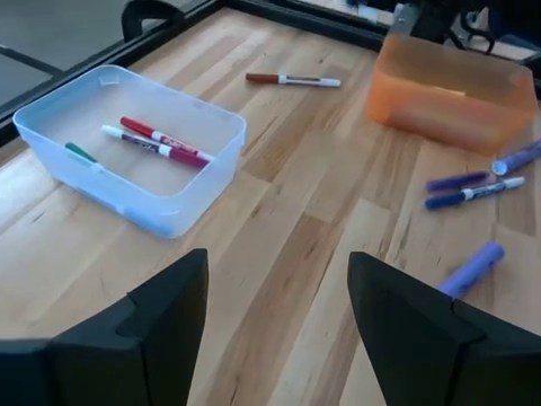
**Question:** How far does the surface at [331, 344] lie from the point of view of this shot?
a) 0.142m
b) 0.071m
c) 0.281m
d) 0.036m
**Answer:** c)

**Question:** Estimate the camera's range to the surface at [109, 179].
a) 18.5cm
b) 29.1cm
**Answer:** b)

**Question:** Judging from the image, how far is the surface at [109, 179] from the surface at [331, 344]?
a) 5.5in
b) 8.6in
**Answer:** b)

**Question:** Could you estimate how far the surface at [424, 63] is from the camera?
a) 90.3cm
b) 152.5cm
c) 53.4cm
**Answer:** c)

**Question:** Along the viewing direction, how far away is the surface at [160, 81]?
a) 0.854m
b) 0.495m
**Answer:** b)

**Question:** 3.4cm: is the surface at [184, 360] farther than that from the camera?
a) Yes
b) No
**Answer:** a)

